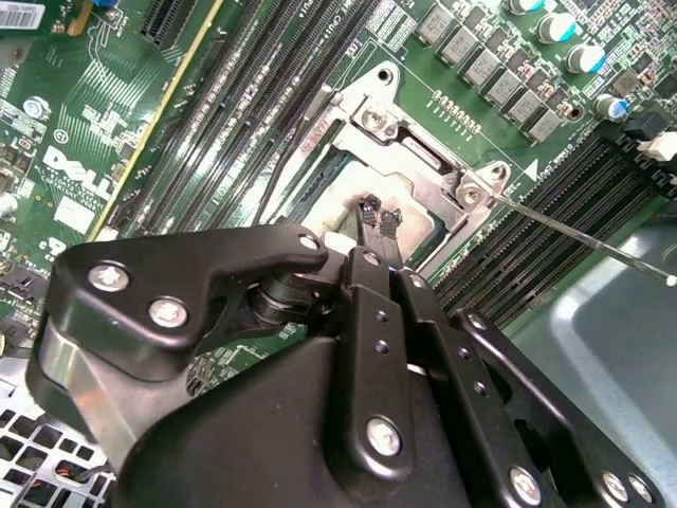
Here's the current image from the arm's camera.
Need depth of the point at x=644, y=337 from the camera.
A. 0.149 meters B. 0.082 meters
A. 0.149 meters
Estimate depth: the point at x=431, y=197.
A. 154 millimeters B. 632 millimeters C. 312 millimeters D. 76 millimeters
A. 154 millimeters
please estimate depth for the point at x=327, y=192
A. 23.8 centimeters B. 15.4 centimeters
B. 15.4 centimeters
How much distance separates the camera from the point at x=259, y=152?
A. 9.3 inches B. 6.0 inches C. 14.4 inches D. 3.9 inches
B. 6.0 inches
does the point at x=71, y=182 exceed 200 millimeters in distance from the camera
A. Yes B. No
B. No
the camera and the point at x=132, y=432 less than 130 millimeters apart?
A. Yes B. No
A. Yes
